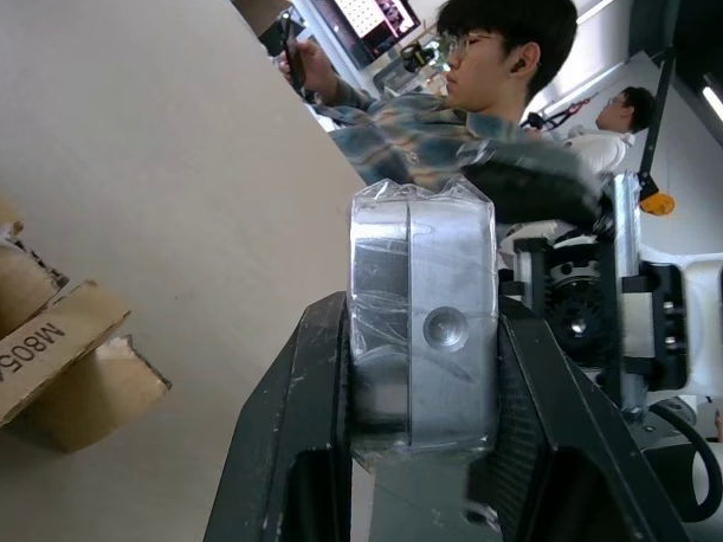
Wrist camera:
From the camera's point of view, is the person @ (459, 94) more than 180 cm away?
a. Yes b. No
b.
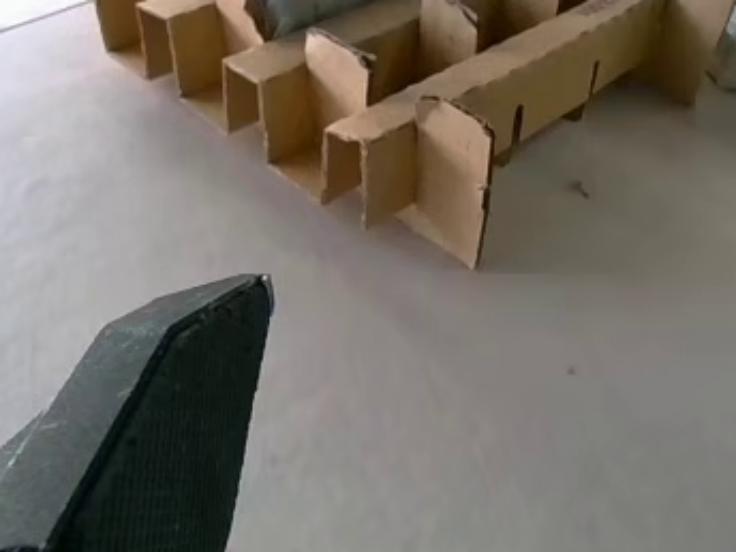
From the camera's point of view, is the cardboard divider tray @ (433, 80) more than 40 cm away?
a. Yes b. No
b.
